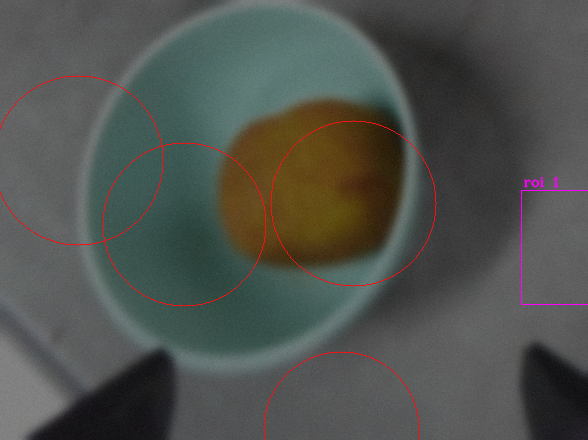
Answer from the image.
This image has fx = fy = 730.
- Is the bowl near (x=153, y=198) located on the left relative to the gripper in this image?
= Yes
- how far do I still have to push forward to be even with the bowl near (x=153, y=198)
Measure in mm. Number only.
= 146
